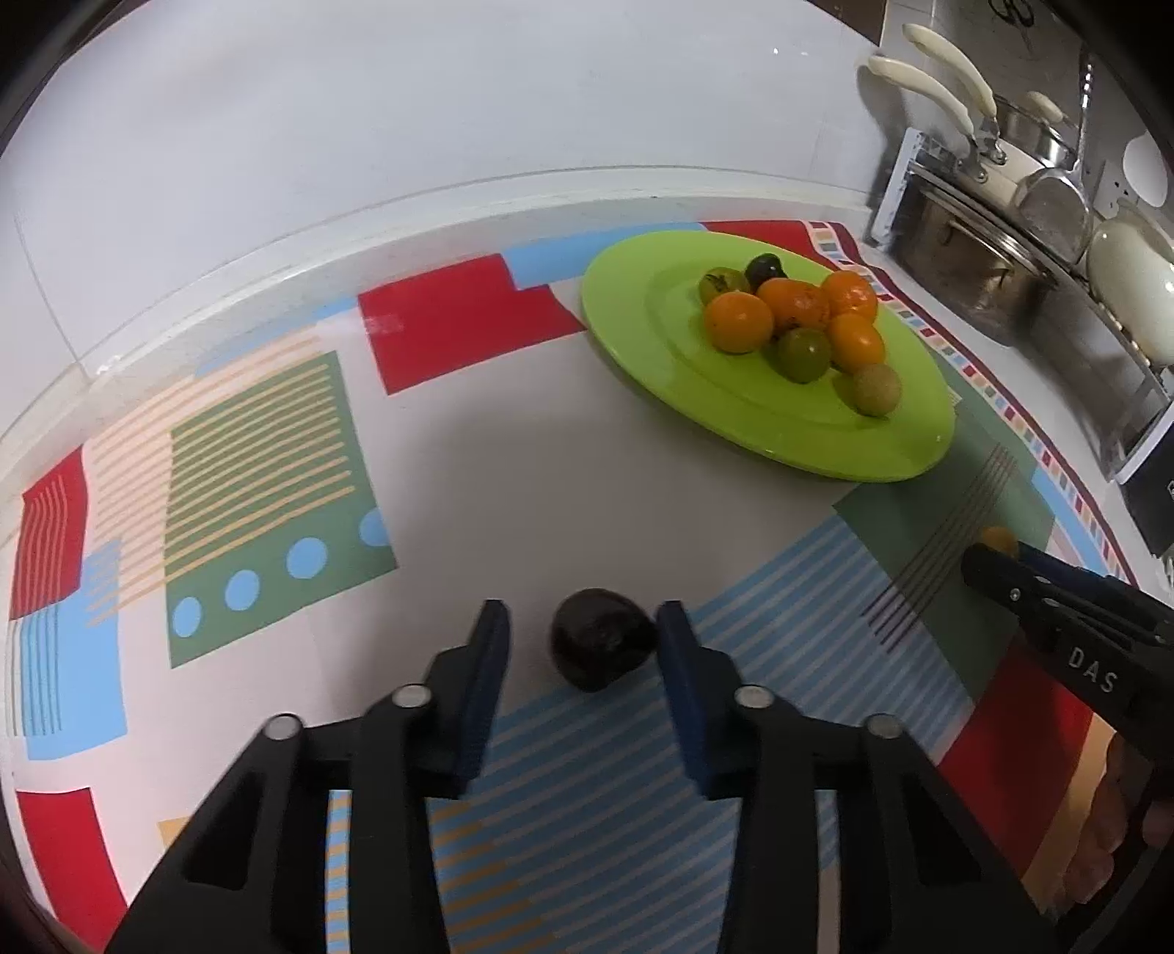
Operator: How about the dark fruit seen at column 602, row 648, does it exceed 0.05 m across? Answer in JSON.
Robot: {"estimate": false}
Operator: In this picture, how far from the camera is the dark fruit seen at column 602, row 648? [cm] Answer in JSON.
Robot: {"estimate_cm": 10.9}
